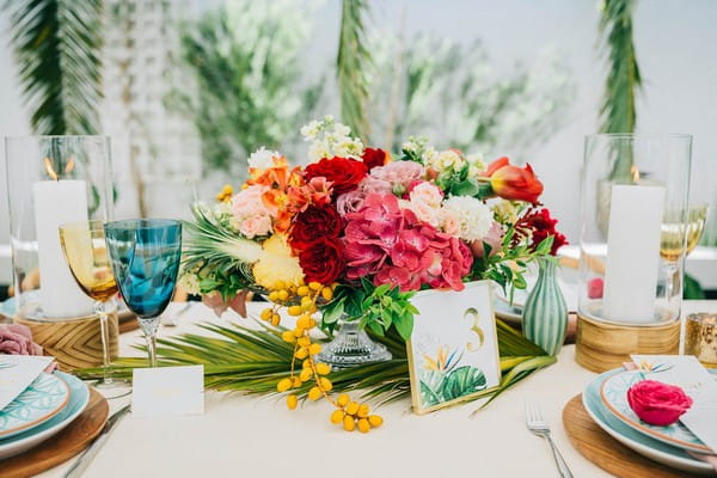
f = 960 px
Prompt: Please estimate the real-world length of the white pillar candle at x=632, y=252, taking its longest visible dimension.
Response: 0.6 feet

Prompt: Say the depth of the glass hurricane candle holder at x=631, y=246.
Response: 4.5 feet

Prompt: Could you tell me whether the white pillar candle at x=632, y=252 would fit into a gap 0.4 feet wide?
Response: yes

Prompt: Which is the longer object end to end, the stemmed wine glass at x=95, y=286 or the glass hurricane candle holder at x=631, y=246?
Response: the glass hurricane candle holder

